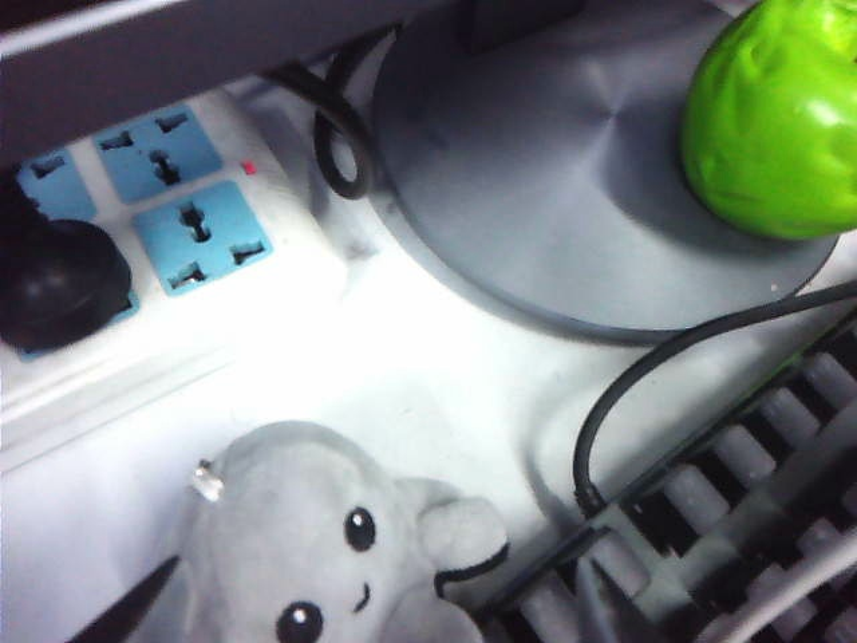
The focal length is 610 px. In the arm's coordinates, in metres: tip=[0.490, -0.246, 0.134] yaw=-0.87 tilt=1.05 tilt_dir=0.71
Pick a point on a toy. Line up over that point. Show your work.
Toy: pixel (304, 548)
Spot straight below the gripper: (394, 598)
Error right in the picture ≈ -0.017 m
Error up in the picture ≈ 0.006 m
Picture right, in the arm's axes = (cos(yaw), sin(yaw)) = (cos(-0.87), sin(-0.87)) = (0.645, -0.764)
Picture up, in the arm's axes = (-sin(yaw), cos(yaw)) = (0.764, 0.645)
Move = error right × picture right + error up × picture up = -0.017 × (0.645, -0.764) + 0.006 × (0.764, 0.645) = (-0.006, 0.017) m
Target = tip + move = (0.490, -0.246) + (-0.006, 0.017) = (0.484, -0.229) m
Distance to move = √((-0.006)² + 0.017²) = 0.018 m
Lined up before the move (within 0.02 m)? 0.018 < 0.02, so yes
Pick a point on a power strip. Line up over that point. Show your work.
Power strip: pixel (255, 298)
Spot straight below the gripper: (394, 598)
Error right in the picture ≈ -0.050 m
Error up in the picture ≈ 0.085 m
Picture right, in the arm's axes = (cos(yaw), sin(yaw)) = (cos(-0.87), sin(-0.87)) = (0.645, -0.764)
Picture up, in the arm's axes = (-sin(yaw), cos(yaw)) = (0.764, 0.645)
Move = error right × picture right + error up × picture up = -0.050 × (0.645, -0.764) + 0.085 × (0.764, 0.645) = (0.033, 0.093) m
Target = tip + move = (0.490, -0.246) + (0.033, 0.093) = (0.523, -0.153) m
Distance to move = √(0.033² + 0.093²) = 0.099 m
Lined up before the move (within 0.02 m)? 0.099 ≥ 0.02, so no
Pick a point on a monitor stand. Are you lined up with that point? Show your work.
Monitor stand: pixel (528, 153)
Spot straight below the gripper: (394, 598)
Error right in the picture ≈ 0.041 m
Error up in the picture ≈ 0.166 m
Picture right, in the arm's axes = (cos(yaw), sin(yaw)) = (cos(-0.87), sin(-0.87)) = (0.645, -0.764)
Picture up, in the arm's axes = (-sin(yaw), cos(yaw)) = (0.764, 0.645)
Move = error right × picture right + error up × picture up = 0.041 × (0.645, -0.764) + 0.166 × (0.764, 0.645) = (0.153, 0.076) m
Target = tip + move = (0.490, -0.246) + (0.153, 0.076) = (0.643, -0.170) m
Distance to move = √(0.153² + 0.076²) = 0.171 m
Lined up (within 0.02 m)? 0.171 ≥ 0.02, so no
